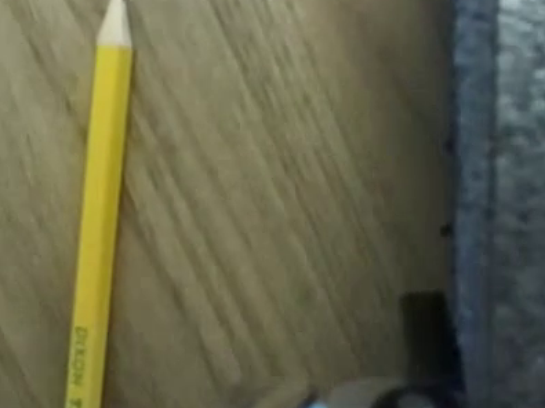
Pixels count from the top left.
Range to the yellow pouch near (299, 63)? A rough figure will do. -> I don't see a yellow pouch.
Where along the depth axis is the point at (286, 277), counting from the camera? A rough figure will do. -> About 8 inches.
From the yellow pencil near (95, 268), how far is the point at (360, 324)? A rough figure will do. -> Roughly 2 inches.
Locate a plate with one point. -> I'd need a view that shows the plate, and this one doesn't.
